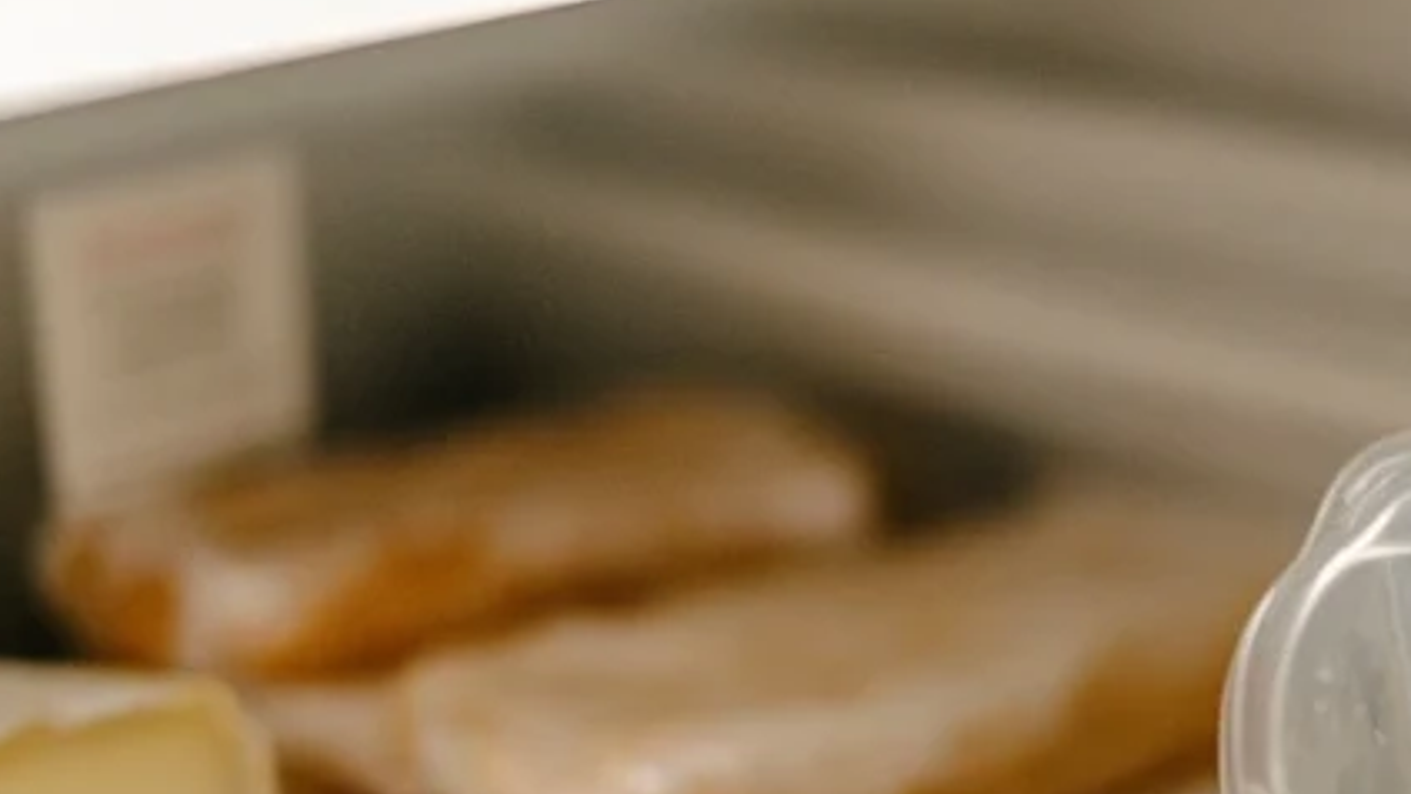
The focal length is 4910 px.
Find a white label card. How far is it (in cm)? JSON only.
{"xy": [168, 325], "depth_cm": 71.9}
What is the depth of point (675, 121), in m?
0.779
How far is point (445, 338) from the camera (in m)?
0.800
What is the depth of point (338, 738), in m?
0.657
